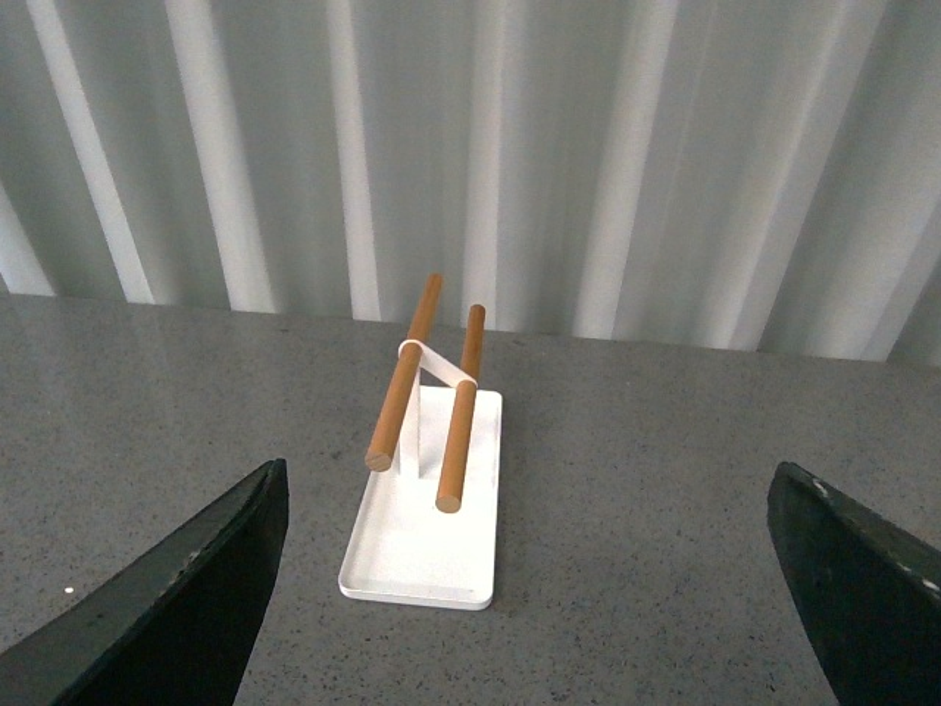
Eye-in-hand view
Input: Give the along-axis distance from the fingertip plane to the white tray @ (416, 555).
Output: 22.0 cm ahead.
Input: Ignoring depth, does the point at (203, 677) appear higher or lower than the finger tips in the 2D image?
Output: The point at (203, 677) is lower in the 2D image.
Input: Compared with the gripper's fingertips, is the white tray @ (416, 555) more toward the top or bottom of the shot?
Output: The white tray @ (416, 555) is closer to the bottom edge than the gripper's fingertips.
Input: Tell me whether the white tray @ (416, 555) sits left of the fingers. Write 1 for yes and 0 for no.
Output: 1
